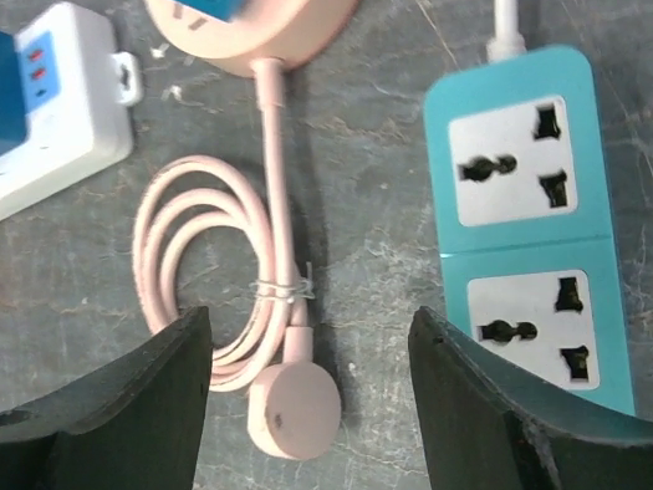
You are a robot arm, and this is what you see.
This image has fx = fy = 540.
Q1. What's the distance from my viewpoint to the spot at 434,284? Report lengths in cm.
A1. 20.2 cm

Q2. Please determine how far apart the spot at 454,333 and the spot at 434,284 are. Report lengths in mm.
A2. 82 mm

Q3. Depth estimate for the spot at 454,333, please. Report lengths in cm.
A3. 12.0 cm

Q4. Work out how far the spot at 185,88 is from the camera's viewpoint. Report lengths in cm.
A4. 26.2 cm

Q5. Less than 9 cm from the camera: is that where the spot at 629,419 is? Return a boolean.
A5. True

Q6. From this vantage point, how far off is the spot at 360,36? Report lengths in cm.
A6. 21.7 cm

